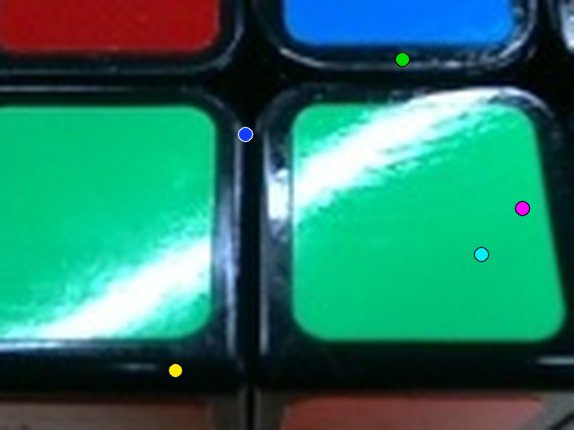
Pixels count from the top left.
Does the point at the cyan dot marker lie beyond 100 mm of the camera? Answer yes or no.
no

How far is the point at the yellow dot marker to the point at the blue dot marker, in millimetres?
19 mm

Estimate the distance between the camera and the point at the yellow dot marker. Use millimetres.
61 mm

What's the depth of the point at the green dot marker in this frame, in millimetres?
70 mm

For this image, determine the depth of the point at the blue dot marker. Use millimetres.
68 mm

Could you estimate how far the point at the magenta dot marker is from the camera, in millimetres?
66 mm

